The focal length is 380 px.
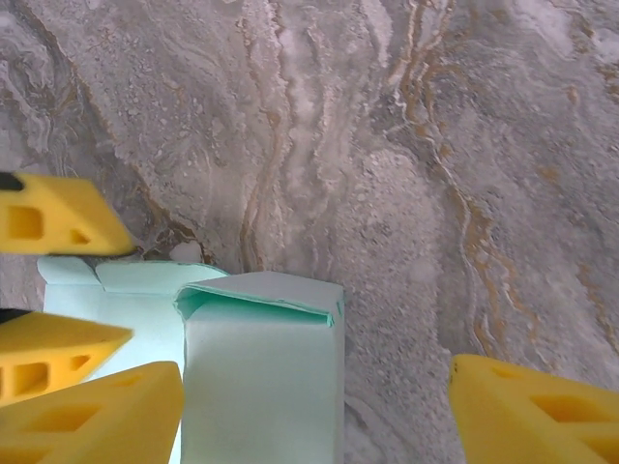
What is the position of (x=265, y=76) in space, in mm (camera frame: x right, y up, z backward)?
(-25, 87, -211)

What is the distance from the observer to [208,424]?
0.09 meters

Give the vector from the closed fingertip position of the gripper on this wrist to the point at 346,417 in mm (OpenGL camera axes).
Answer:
(17, -57, -95)

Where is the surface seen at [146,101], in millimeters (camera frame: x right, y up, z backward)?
(-99, 80, -227)

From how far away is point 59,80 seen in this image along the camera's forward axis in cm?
24.2

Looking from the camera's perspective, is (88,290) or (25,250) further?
(88,290)

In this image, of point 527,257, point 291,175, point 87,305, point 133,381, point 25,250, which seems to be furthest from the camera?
point 87,305

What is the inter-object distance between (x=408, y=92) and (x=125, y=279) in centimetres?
18.7

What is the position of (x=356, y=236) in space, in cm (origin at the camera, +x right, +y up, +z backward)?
(2.3, -0.2, -19.4)

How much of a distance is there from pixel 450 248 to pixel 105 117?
21.6cm

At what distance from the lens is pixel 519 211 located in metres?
0.18

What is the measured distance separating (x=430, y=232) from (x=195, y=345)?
130 mm

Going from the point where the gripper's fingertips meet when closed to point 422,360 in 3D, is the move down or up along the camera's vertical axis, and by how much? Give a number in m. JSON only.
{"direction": "down", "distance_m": 0.027}

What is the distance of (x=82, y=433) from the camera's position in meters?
0.06

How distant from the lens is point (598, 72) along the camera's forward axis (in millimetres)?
175

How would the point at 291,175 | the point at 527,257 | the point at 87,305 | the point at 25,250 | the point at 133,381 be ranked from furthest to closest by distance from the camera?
the point at 87,305 > the point at 291,175 > the point at 527,257 > the point at 25,250 > the point at 133,381

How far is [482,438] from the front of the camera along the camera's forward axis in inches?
3.07

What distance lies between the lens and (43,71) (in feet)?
0.81

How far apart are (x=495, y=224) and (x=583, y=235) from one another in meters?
0.04

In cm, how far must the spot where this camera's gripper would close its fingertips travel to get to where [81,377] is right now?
9.0

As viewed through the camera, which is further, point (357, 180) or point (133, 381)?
point (357, 180)

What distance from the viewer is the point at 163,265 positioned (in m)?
0.21

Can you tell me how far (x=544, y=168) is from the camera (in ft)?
0.58

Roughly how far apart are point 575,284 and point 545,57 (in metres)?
0.11

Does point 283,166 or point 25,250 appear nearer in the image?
point 25,250

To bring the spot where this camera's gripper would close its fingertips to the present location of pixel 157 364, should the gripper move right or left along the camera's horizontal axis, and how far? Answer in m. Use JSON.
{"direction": "left", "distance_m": 0.036}

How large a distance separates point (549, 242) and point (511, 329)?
0.146 feet
